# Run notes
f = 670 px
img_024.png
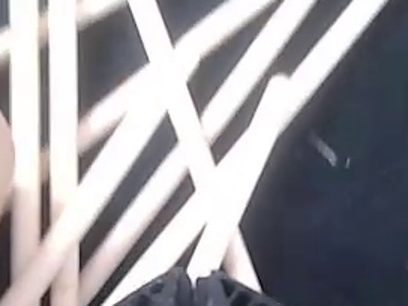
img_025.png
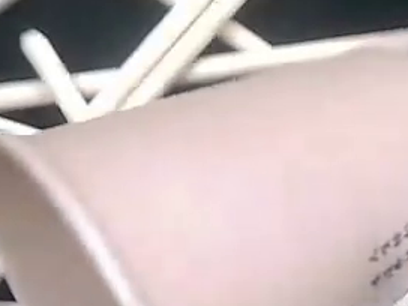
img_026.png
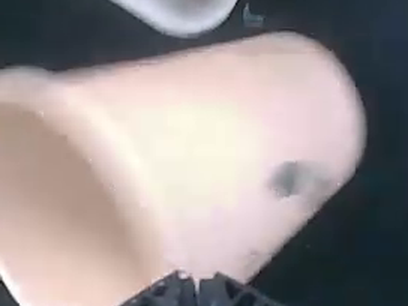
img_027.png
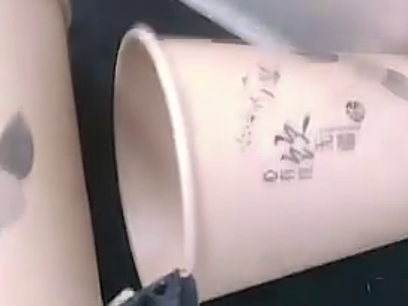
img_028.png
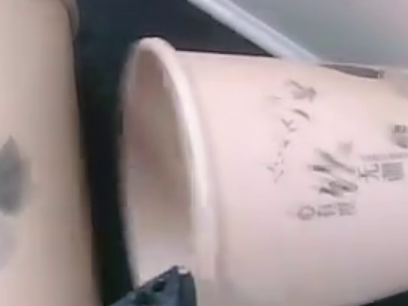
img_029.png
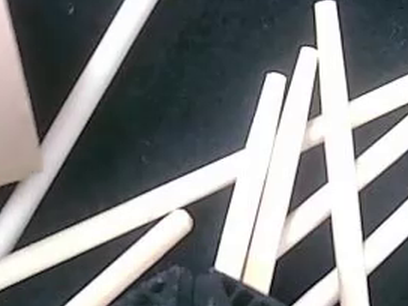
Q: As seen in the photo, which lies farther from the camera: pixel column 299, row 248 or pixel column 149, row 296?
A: pixel column 299, row 248
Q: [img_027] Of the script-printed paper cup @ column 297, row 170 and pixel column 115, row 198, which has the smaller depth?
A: the script-printed paper cup @ column 297, row 170
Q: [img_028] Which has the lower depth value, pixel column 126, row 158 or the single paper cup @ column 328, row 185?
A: the single paper cup @ column 328, row 185
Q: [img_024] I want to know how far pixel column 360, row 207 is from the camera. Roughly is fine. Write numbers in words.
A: sixteen centimetres
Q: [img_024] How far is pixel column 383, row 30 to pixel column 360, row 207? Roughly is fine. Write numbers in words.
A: five centimetres
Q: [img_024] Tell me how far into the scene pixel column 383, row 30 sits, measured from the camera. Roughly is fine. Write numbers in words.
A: seventeen centimetres
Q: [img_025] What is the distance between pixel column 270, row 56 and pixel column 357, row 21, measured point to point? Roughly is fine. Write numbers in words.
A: three centimetres
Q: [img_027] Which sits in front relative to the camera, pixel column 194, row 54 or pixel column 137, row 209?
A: pixel column 194, row 54
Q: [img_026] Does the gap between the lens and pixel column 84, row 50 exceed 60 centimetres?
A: nope
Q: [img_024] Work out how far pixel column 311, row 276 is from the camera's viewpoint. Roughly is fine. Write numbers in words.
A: fifteen centimetres
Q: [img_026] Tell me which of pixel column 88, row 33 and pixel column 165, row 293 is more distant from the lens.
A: pixel column 88, row 33
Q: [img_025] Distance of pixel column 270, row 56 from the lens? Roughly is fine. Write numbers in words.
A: eighteen centimetres
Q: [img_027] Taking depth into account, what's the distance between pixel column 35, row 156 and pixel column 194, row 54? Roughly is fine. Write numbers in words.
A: five centimetres
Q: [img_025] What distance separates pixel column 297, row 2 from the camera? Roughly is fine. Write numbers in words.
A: eighteen centimetres
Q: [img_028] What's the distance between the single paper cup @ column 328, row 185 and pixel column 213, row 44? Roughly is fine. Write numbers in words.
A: ten centimetres
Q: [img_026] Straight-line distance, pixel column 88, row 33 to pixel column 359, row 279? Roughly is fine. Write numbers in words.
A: twelve centimetres
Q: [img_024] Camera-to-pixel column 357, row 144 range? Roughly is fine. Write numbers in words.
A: sixteen centimetres
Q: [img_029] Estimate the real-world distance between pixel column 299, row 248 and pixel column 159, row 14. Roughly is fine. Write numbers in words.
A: six centimetres
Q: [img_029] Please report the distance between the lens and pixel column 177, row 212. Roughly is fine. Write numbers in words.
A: fourteen centimetres
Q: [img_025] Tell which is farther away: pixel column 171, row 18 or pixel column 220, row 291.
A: pixel column 171, row 18
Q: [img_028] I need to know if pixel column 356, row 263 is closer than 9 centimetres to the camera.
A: nope
